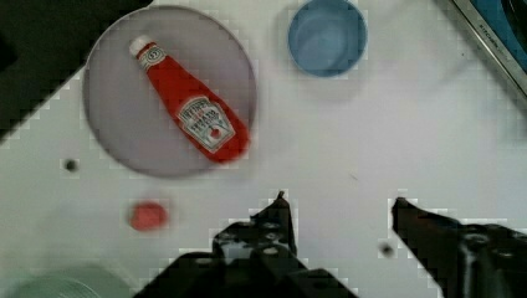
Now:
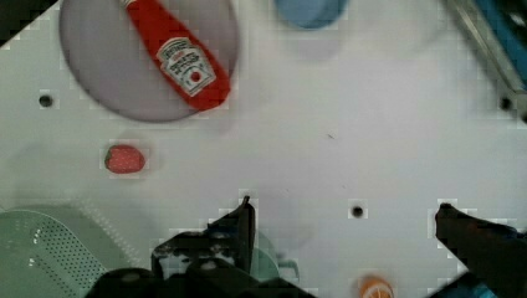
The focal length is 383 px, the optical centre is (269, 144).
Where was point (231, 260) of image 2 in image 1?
on the gripper
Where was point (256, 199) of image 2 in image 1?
hidden
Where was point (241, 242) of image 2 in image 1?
on the gripper
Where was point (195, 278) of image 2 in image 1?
on the gripper
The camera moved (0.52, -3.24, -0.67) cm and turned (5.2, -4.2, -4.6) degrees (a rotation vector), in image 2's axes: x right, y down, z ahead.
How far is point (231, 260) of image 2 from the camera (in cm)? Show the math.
In image 1: it moves with the camera, so can't triangulate
Depth by eye: about 11.0 cm
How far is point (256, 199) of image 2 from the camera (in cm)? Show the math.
In image 1: hidden, so can't triangulate
Depth by eye: about 53.7 cm
